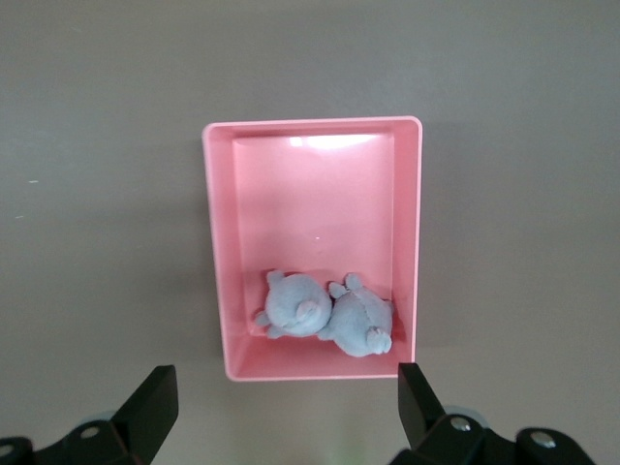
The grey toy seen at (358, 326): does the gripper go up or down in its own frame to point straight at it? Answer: down
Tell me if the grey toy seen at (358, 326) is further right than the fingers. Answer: yes
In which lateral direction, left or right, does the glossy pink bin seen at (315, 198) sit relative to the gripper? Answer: right
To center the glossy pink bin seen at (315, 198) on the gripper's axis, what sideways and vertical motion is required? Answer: right by 19 millimeters, up by 67 millimeters
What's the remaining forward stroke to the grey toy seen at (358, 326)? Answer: 319 millimeters
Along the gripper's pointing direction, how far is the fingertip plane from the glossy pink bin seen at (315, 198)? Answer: 373 millimeters
